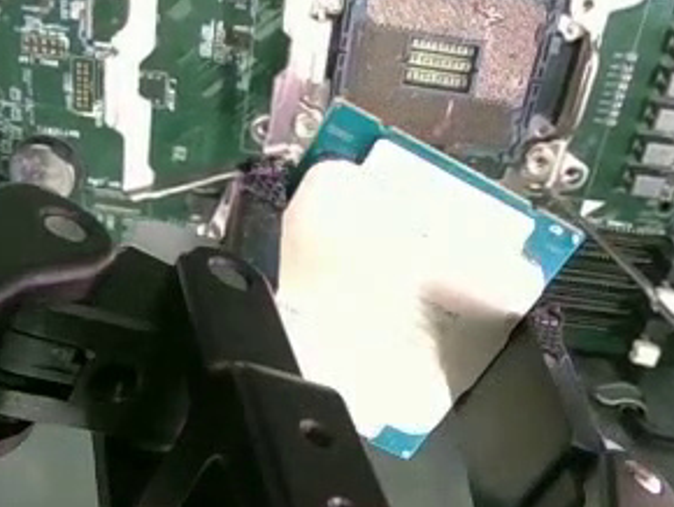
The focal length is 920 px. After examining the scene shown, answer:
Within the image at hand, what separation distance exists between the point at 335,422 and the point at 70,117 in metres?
0.213

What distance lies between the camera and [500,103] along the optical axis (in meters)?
0.273

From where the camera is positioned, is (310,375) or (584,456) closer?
(584,456)

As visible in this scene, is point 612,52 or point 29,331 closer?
point 29,331

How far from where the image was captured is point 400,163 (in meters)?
0.140

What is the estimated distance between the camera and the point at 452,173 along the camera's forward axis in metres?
0.142

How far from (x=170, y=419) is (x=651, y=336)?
0.722 feet

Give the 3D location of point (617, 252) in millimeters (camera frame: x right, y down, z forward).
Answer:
(89, 0, 294)

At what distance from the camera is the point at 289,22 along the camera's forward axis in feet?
0.847

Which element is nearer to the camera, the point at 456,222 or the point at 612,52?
the point at 456,222

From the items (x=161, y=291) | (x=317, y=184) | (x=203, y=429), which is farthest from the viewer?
(x=317, y=184)

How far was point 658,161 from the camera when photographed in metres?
0.277

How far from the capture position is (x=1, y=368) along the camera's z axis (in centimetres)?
10.0

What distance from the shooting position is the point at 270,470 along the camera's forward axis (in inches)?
3.10

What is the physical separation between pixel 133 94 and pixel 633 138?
0.488ft

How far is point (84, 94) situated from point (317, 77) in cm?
7.0

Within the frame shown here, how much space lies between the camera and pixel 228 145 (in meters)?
0.283

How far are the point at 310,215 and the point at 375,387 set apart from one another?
3.4 cm

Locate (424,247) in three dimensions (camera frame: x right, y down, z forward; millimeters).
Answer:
(14, -1, 145)

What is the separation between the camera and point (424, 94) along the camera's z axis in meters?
0.272

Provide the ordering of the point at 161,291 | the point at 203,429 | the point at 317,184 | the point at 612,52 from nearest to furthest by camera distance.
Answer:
the point at 203,429 < the point at 161,291 < the point at 317,184 < the point at 612,52

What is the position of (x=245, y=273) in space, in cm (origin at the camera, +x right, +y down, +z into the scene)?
(-1.2, 0.3, 11.7)

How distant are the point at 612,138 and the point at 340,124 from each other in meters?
0.164
